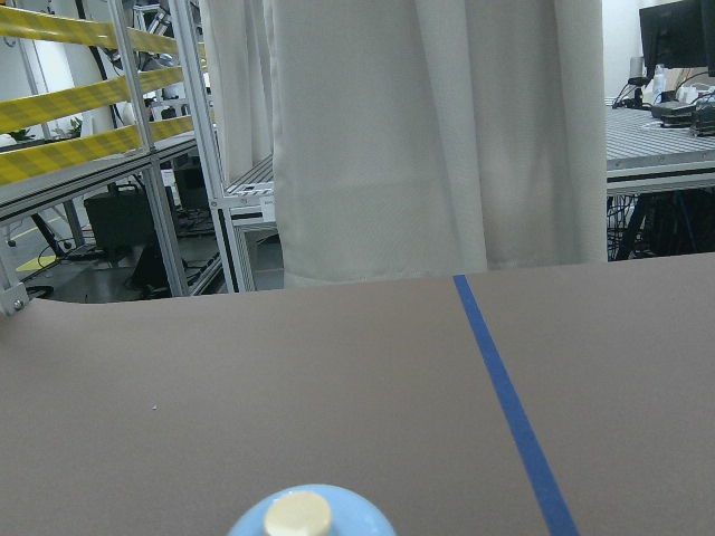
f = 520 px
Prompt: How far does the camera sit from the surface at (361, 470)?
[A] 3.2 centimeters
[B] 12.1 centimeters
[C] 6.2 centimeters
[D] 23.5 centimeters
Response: [D]

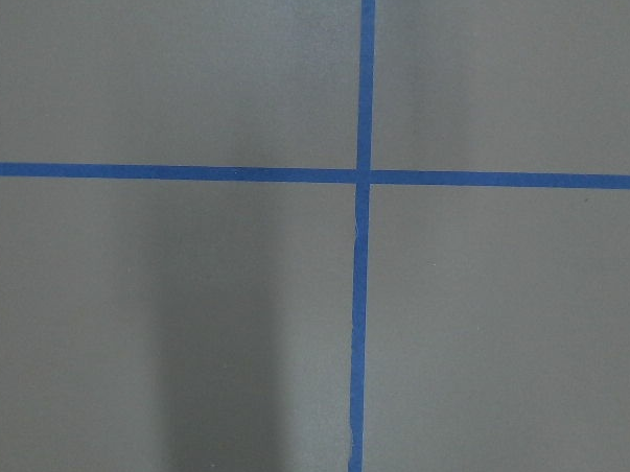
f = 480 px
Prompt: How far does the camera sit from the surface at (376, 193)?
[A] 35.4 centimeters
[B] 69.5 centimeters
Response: [A]

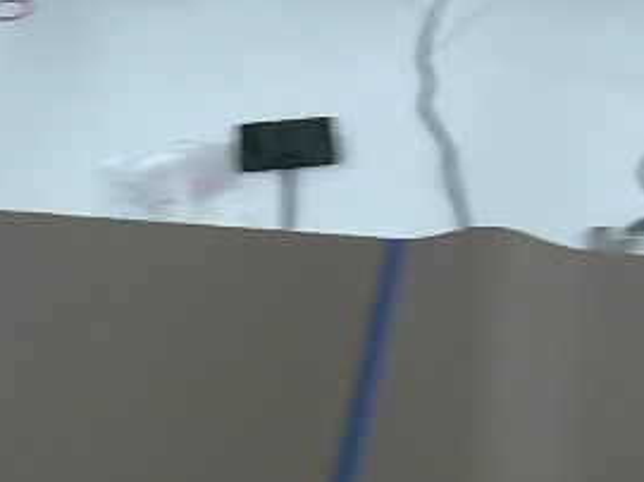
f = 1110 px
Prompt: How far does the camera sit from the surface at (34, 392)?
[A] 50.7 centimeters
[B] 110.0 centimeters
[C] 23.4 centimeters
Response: [A]

